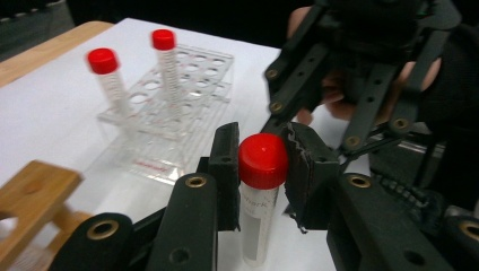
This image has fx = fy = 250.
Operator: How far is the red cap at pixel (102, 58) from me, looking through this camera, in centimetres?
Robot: 17.8 centimetres.
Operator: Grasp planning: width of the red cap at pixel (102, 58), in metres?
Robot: 0.018 metres.
